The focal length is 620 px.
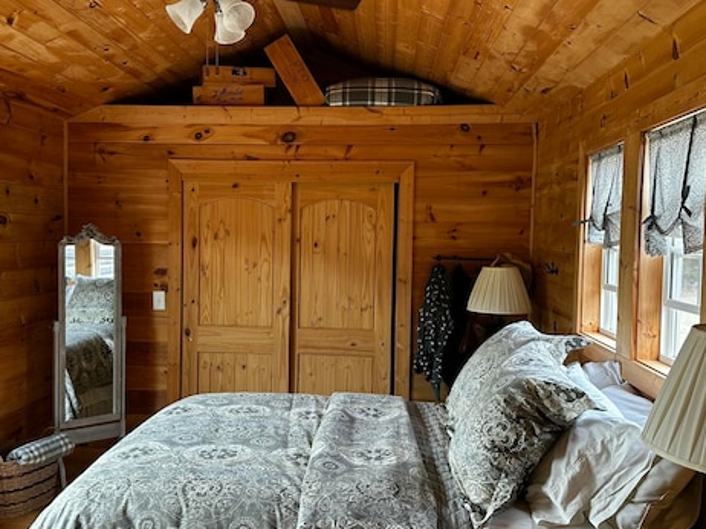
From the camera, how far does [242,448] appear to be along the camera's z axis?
7.61 feet

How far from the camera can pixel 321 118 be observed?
4.16 m

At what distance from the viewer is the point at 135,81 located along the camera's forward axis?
400 centimetres

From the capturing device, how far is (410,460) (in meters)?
2.21

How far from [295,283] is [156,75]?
1.66 m

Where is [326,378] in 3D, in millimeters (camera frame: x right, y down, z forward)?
(-190, 790, 4328)

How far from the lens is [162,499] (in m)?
1.91

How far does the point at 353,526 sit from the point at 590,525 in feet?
2.36

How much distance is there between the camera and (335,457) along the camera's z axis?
221 centimetres

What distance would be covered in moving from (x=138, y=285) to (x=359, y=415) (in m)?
2.21

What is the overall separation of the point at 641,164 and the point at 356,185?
2061 millimetres

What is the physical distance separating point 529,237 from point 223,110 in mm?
2203

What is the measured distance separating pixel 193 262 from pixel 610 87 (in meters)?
2.78

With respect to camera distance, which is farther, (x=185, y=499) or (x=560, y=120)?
(x=560, y=120)

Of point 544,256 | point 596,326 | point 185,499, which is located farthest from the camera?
point 544,256

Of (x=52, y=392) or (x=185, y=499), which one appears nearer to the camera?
(x=185, y=499)

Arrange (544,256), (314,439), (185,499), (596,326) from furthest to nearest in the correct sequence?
(544,256) > (596,326) > (314,439) > (185,499)

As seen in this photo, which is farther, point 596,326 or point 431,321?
point 431,321

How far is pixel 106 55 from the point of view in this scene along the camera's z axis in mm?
3463

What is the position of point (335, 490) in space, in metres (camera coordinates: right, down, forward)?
(-0.06, 0.71, 1.96)

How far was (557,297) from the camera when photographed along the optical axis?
3646 mm

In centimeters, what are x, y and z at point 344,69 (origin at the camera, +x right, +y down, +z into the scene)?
(-6, -137, 441)

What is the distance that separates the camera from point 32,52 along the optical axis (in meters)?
3.10
